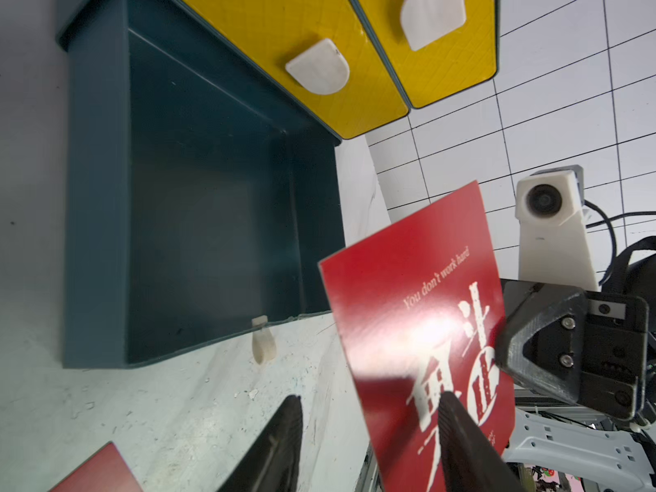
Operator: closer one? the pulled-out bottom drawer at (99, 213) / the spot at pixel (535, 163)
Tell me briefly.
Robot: The pulled-out bottom drawer at (99, 213), by the look of it.
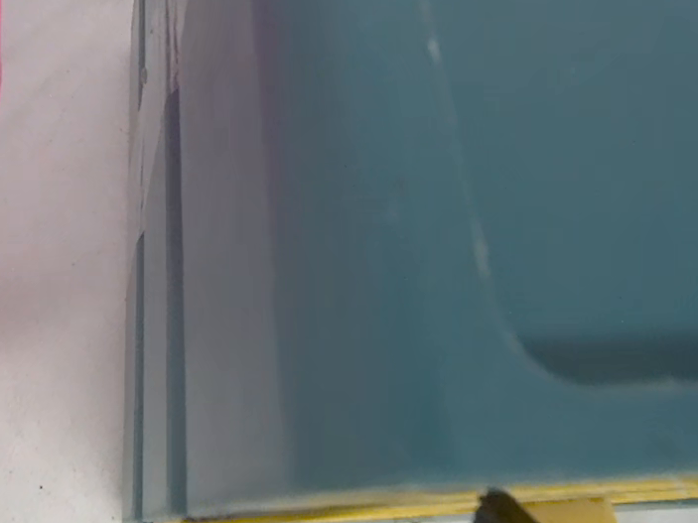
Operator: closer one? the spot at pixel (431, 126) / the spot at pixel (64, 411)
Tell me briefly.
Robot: The spot at pixel (431, 126), by the look of it.
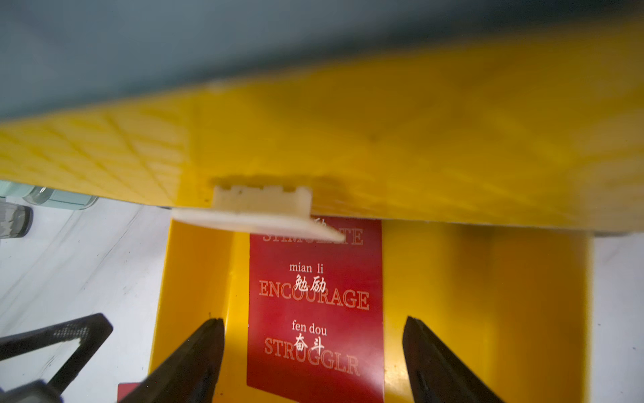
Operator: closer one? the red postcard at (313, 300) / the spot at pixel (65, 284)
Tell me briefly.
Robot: The red postcard at (313, 300), by the look of it.
